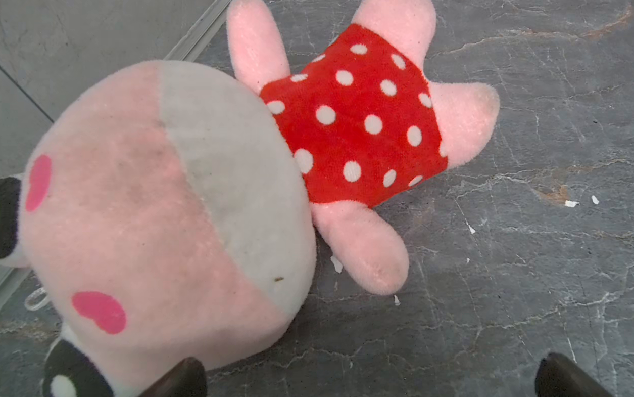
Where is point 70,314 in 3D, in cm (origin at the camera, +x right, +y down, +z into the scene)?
(-7.2, 3.3, 11.7)

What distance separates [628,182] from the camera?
0.17 m

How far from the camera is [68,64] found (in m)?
0.29

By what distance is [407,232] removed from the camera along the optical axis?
17.3 cm

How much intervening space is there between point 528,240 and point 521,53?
0.15 m

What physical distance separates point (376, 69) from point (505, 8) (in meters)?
0.21

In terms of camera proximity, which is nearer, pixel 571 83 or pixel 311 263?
pixel 311 263

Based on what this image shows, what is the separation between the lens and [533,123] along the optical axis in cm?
19.9

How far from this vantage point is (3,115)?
254 millimetres

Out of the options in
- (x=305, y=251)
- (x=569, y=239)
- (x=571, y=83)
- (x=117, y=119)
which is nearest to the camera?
(x=117, y=119)

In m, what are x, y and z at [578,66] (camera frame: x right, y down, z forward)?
(0.194, -0.092, 0.221)

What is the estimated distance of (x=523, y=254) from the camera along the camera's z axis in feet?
0.51

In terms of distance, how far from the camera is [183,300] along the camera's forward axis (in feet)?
0.37

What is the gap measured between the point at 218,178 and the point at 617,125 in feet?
0.78

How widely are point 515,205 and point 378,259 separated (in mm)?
98

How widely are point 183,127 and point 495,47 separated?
0.24 meters

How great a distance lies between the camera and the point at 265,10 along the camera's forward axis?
0.16 m

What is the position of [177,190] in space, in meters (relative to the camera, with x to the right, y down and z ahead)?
(-0.040, -0.003, 0.109)

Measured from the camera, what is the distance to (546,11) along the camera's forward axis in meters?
0.26

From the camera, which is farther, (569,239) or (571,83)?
(571,83)

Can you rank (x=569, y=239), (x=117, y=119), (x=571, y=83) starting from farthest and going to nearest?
(x=571, y=83) → (x=569, y=239) → (x=117, y=119)

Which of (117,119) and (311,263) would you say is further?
(311,263)

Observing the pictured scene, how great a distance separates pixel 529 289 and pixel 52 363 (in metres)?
0.19
